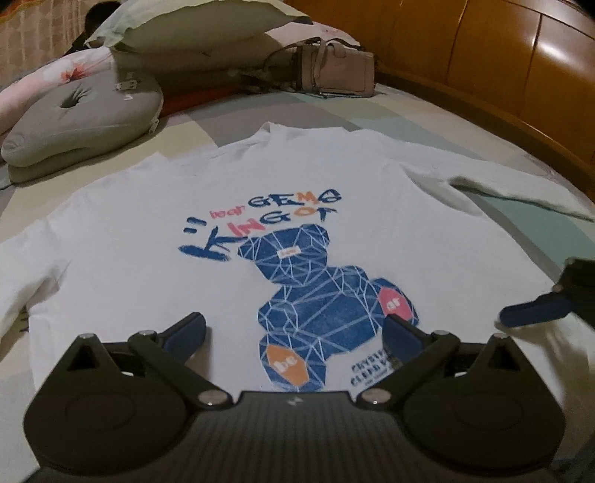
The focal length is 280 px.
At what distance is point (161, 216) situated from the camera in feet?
0.721

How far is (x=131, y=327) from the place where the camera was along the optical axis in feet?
0.471

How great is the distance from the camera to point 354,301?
0.555 feet

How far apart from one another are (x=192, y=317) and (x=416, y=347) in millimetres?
103

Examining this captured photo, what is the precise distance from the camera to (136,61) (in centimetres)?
42.5

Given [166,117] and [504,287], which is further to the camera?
[166,117]

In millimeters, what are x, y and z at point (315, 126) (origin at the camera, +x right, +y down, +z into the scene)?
(33, -196, 408)

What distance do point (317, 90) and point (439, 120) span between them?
1.012ft

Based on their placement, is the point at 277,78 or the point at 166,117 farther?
the point at 277,78

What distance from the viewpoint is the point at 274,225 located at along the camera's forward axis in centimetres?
21.8

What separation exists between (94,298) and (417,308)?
220 millimetres

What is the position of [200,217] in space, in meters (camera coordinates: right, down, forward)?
(-0.079, -0.027, 0.221)

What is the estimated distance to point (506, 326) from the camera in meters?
0.153

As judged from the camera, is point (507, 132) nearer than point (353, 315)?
No

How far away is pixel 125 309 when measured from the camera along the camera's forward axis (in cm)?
15.2

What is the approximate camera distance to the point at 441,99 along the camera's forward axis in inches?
27.05

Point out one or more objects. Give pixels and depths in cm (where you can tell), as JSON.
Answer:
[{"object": "white shirt", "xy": [148, 230], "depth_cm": 20.6}, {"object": "handbag", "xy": [334, 70], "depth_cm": 58.4}, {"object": "cushion", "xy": [81, 111], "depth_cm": 29.6}, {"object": "bed", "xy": [427, 111], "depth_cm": 61.2}, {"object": "pillow", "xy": [193, 26], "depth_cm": 37.4}, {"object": "headboard", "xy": [501, 55]}]

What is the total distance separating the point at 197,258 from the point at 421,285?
0.523 feet
